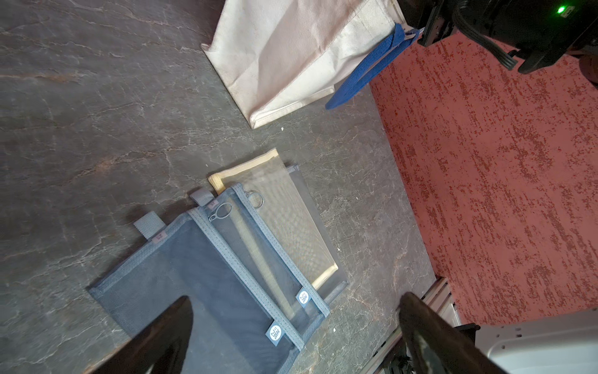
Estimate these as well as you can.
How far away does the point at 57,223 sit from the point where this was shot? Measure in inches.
7.6
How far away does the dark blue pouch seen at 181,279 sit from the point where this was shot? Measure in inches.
9.4
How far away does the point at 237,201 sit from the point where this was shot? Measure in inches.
11.8
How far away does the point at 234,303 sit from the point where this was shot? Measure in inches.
10.5
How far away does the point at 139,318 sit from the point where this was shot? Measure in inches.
8.2
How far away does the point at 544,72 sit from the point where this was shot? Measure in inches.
19.2
